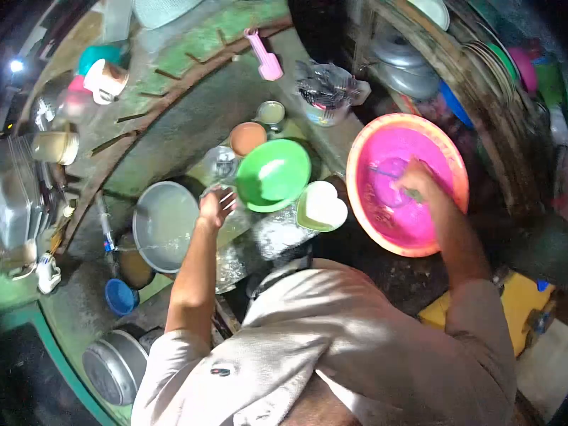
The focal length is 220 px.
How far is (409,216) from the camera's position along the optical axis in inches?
21.91

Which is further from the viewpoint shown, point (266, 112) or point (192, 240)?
point (266, 112)

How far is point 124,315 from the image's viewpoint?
834mm

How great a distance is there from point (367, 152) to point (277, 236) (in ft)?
1.24

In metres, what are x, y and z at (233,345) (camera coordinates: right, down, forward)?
(-0.061, 0.161, 0.226)

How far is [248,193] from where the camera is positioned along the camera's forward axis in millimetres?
843

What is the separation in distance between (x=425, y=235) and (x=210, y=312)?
577 mm

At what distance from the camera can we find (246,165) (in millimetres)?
845

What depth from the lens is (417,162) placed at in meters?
0.48

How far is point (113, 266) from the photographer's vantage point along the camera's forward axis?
99.6 centimetres

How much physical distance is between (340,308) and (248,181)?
666 millimetres

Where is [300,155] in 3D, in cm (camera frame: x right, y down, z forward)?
(6.4, -22.9, 84.8)

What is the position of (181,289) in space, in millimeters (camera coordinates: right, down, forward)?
(-200, 148, 372)

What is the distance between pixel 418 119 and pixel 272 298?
50.2cm

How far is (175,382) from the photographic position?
0.17m

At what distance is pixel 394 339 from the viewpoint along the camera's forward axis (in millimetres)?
175

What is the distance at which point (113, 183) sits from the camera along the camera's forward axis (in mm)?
653

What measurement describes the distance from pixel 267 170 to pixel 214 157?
269mm

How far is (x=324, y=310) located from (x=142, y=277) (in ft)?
3.60
